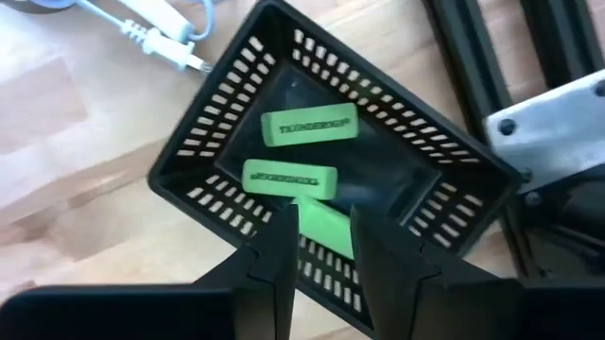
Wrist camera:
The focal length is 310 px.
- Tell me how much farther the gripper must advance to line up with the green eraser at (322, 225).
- approximately 7.4 cm
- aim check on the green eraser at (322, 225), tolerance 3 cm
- no
